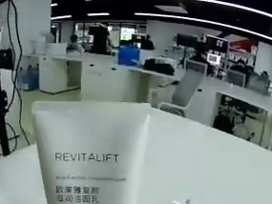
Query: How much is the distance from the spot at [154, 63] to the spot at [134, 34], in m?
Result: 3.37
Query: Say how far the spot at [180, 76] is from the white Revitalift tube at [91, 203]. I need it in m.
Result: 2.55
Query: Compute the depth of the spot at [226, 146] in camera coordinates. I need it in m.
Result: 0.79
